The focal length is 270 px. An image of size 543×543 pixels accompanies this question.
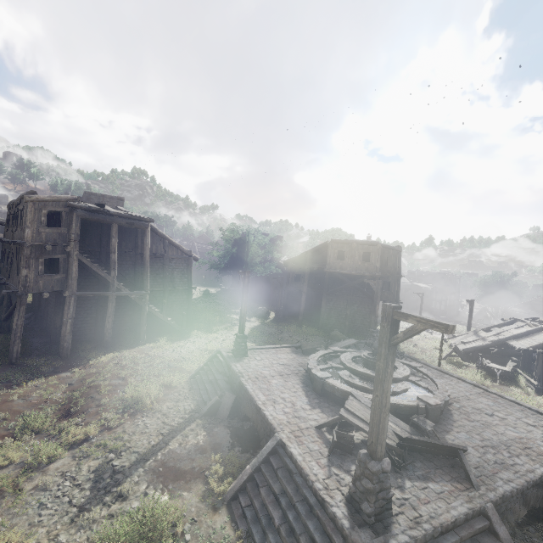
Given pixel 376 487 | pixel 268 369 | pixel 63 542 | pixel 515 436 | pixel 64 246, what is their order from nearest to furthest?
pixel 376 487, pixel 63 542, pixel 515 436, pixel 268 369, pixel 64 246

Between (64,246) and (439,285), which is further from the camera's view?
(439,285)

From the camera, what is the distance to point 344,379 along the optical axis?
481 inches

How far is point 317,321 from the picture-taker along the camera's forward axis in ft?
109

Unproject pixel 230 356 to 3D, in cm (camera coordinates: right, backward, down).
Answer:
(-229, -1508, 474)

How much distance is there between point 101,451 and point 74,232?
13.0m

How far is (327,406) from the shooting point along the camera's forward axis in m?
10.7

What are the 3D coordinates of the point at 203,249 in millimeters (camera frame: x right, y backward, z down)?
(-18254, -72562, -6009)

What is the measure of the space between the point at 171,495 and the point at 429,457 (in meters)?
7.81

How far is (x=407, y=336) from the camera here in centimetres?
568

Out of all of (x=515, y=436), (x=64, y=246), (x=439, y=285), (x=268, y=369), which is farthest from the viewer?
(x=439, y=285)

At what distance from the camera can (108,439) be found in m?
9.97

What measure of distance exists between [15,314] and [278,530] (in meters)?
17.3

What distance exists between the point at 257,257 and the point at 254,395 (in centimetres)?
2743

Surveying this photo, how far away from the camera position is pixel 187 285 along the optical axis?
25500 millimetres

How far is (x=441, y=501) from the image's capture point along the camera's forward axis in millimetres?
6734

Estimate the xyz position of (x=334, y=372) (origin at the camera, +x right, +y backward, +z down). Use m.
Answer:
(3.00, -12.88, 4.81)

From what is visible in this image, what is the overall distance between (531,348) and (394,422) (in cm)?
1717

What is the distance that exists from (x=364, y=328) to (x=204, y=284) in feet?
112

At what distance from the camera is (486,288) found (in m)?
69.6

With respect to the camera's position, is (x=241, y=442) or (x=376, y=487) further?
(x=241, y=442)

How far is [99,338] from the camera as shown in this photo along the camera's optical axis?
66.0 feet

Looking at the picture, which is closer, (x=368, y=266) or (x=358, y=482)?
(x=358, y=482)
